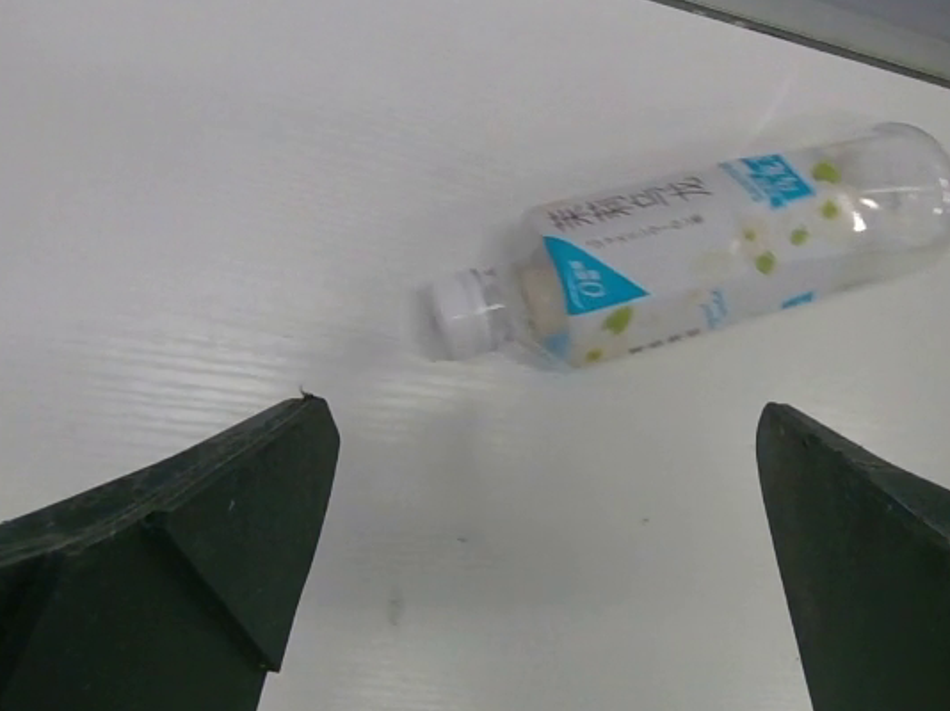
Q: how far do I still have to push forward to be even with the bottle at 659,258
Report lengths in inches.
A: 4.1in
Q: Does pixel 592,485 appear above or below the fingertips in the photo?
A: below
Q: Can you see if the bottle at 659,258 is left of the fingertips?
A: no
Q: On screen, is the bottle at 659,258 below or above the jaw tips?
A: above
